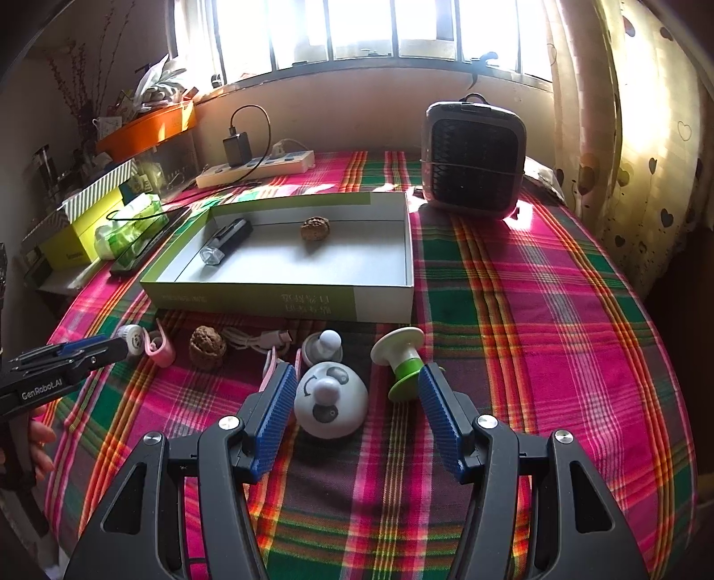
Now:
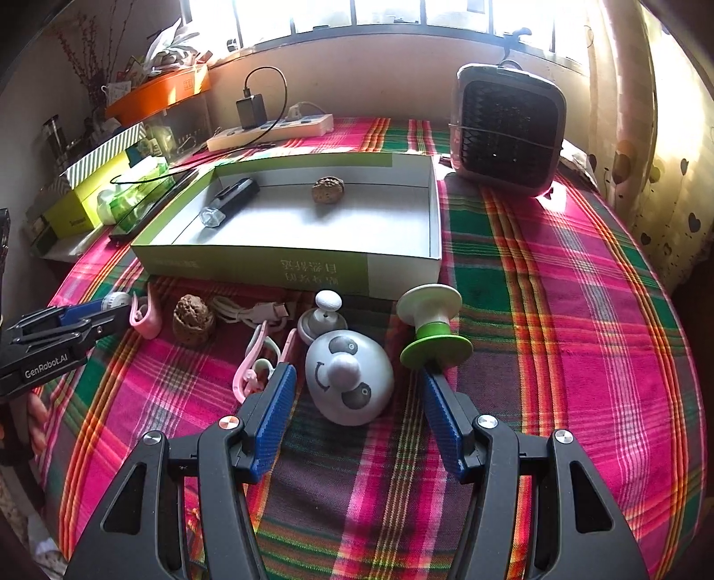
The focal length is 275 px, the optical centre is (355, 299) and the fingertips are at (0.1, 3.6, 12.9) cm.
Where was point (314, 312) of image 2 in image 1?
[315, 342]
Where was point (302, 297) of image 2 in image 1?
[301, 324]
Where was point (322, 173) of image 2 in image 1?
[309, 213]
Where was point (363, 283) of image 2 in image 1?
[351, 311]
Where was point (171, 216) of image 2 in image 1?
[173, 255]
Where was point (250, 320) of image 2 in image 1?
[257, 346]
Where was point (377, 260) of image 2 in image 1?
[362, 291]
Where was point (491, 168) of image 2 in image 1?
[459, 198]
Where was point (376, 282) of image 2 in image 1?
[362, 309]
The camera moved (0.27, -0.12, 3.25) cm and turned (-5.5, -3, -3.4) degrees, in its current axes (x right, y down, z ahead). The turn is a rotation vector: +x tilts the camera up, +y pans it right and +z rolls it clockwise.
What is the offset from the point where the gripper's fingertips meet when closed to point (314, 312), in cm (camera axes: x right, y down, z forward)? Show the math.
Same point in image 1: (315, 342)
Lens distortion: too large to triangulate
Estimated depth ≈ 13.4 cm
Right of the camera = (x − centre x) × depth / focal length = (314 − 355) × 13.4 / 275 = -2.0 cm
Down from the camera = (y − centre y) × depth / focal length = (312 − 299) × 13.4 / 275 = 0.6 cm
Offset = (right, down, depth) − fingertips = (-2.0, 0.6, 13.4) − (0.1, 3.6, 12.9) = (-2.1, -3.0, 0.5) cm
If I closed now, would that point be between the fingertips? no
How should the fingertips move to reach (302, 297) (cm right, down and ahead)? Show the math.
Same point in image 1: (301, 324)
Lens distortion: small
With the camera's turn undone = (301, 324) rotated by (5.5, 3, 3.4) degrees = (315, 295)
Disparity in x = 315 − 302 = 13 px
Pixels from centre = 315 − 355 = -40 px
Depth = (focal length × move right − pixels from centre × move ahead) / disparity = (275 × 0.27 − (-40) × 3.25) / 13 = (74.25 − (-130)) / 13 = 204.25 / 13 = 15.7 cm
Right of the camera = (x − centre x) × depth / focal length = (302 − 355) × 15.7 / 275 = -3.0 cm
Down from the camera = (y − centre y) × depth / focal length = (297 − 299) × 15.7 / 275 = -0.1 cm
Offset = (right, down, depth) − fingertips = (-3.0, -0.1, 15.7) − (0.1, 3.6, 12.9) = (-3.1, -3.7, 2.8) cm
If I closed now, would that point be between the fingertips? no
